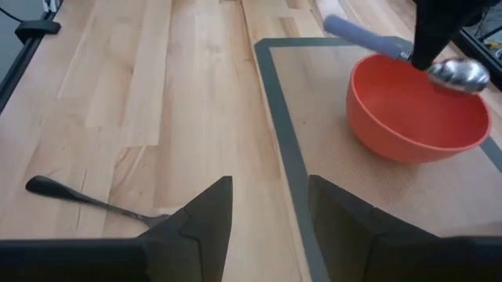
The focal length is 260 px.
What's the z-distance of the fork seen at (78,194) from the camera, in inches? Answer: 10 in
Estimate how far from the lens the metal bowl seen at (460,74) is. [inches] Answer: 9 in
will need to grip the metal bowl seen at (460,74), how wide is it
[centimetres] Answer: 3 cm
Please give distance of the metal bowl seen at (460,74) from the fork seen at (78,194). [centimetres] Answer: 40 cm
